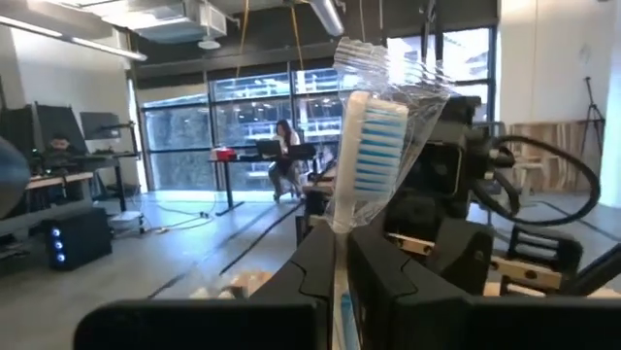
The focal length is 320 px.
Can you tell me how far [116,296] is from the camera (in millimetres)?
2352

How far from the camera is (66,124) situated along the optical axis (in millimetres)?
3519

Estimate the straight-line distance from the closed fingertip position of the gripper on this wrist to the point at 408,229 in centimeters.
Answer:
13.2

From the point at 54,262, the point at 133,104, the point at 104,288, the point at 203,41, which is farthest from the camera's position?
the point at 133,104

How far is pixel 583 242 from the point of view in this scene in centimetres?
273.7

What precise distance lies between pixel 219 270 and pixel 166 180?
3.161 m

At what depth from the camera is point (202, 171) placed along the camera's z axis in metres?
5.060

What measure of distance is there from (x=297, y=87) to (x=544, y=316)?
4.653 meters

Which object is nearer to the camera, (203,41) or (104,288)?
(104,288)

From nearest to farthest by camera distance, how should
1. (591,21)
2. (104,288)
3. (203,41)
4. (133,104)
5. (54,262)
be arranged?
(104,288) < (54,262) < (591,21) < (203,41) < (133,104)

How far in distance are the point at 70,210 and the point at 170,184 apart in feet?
7.297

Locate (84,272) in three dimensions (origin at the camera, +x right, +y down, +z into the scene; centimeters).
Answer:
(-204.8, 85.1, 279.7)

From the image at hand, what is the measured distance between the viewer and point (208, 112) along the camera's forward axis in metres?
4.889

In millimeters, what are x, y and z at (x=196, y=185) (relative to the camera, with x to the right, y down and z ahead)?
(-1895, 117, 5124)

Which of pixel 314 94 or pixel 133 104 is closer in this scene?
pixel 314 94

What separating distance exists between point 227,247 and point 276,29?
10.055 feet

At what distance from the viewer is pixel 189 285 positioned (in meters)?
2.449

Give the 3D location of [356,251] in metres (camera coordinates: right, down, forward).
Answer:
(0.012, 0.020, 0.084)

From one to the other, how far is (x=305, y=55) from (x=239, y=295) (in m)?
4.208

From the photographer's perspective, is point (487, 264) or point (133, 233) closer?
point (487, 264)

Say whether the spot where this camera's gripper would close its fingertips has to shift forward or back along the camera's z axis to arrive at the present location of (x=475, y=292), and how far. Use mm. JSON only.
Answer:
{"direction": "forward", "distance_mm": 79}

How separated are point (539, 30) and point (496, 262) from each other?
14.849 ft

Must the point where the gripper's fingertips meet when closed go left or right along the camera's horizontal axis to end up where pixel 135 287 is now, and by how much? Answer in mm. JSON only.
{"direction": "left", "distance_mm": 1415}

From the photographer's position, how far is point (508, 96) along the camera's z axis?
373.4 centimetres

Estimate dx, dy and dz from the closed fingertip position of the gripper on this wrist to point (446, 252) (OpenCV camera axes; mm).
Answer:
(69, 25, 75)

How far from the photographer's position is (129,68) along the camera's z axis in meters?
5.101

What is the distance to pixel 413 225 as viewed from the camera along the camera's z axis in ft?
0.735
